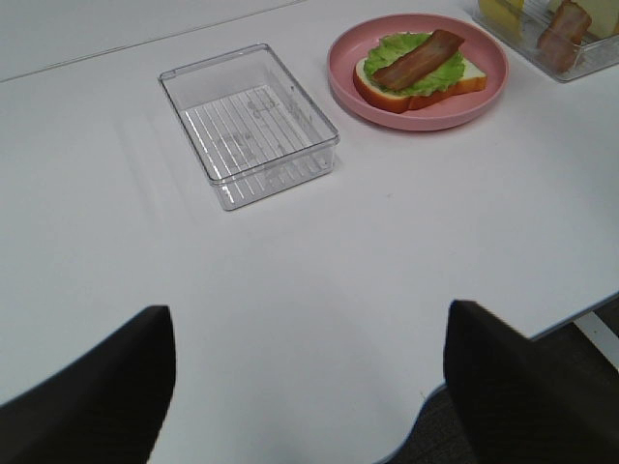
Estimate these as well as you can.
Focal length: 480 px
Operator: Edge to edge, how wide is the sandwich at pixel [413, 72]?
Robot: The sandwich at pixel [413, 72]: about 0.132 metres.
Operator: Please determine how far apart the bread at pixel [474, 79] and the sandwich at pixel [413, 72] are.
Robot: Roughly 0.071 metres.
